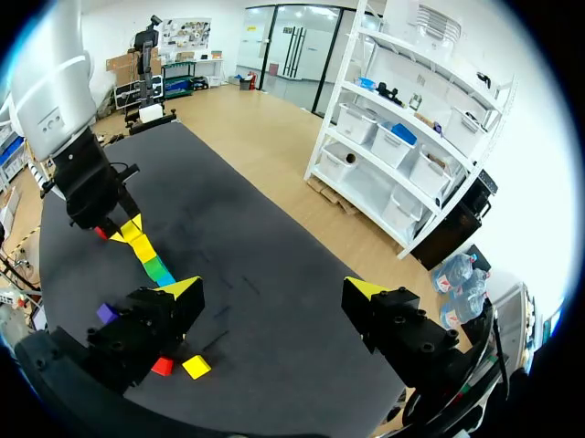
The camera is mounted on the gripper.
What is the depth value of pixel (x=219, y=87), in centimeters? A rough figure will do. 328 cm from the camera.
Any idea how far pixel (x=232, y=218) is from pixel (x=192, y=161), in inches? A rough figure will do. 10 in
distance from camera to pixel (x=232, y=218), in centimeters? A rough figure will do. 43 cm from the camera.
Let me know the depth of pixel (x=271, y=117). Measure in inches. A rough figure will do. Roughly 101 in from the viewpoint.
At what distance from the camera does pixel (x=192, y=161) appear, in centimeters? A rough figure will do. 53 cm or so.
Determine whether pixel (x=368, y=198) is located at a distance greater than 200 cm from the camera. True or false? false
